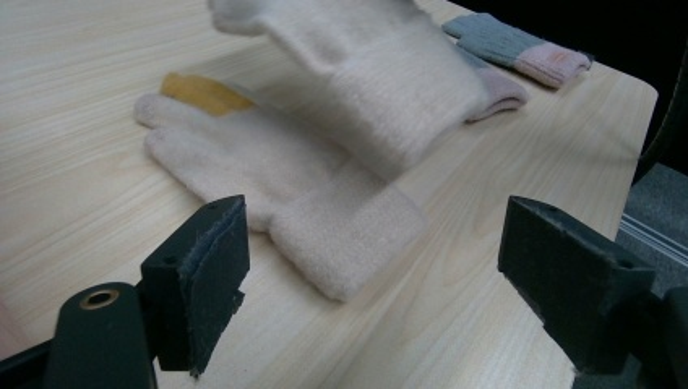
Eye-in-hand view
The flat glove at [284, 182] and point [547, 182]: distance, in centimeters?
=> Around 18.6 cm.
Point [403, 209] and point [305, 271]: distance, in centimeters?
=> Around 6.4 cm.
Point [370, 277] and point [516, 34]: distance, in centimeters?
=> Around 36.6 cm.
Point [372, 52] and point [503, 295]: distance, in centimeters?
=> Around 13.9 cm.
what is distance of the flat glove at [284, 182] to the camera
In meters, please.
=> Around 0.195 m.
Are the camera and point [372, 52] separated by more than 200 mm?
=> No.
